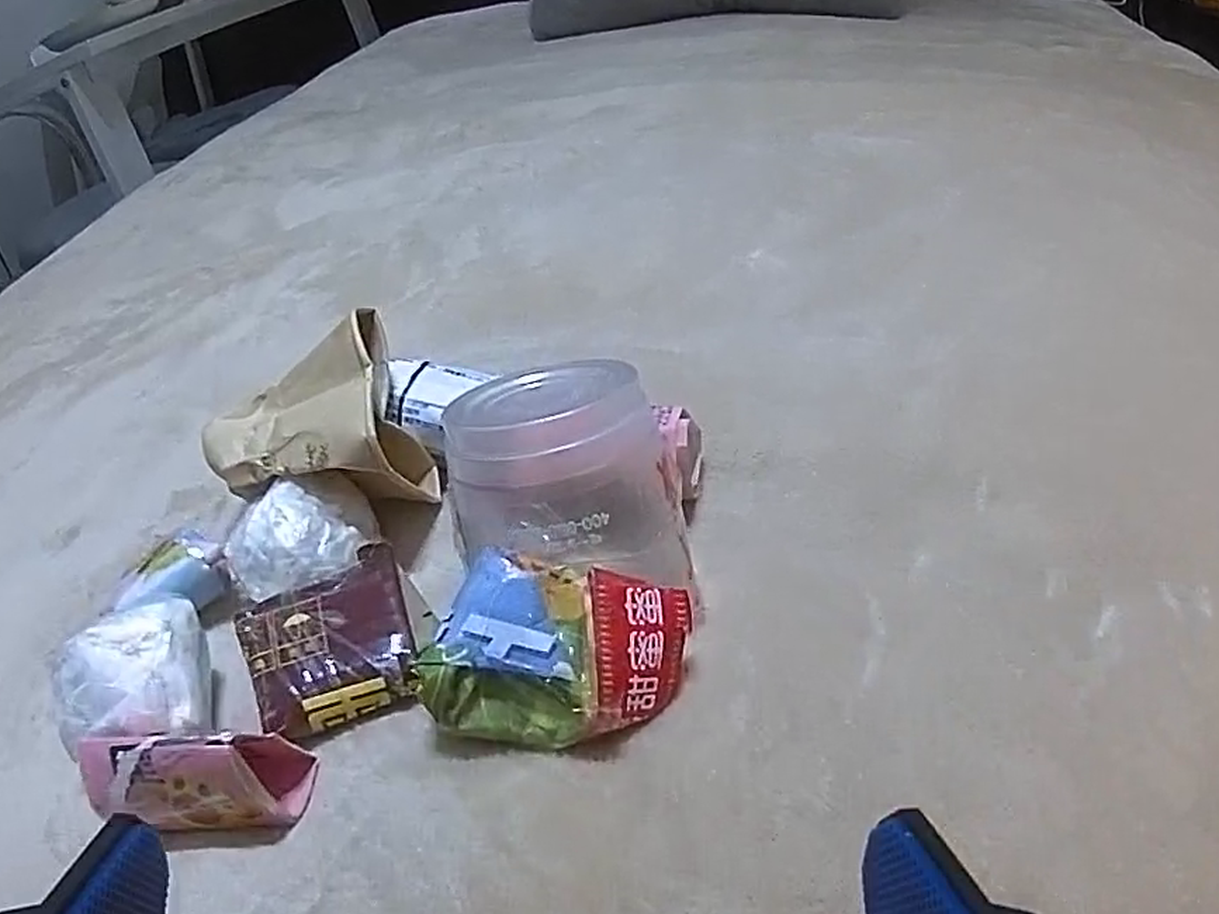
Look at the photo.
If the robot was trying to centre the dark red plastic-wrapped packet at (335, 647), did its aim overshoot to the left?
no
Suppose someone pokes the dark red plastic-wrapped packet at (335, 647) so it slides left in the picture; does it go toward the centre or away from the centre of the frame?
away from the centre
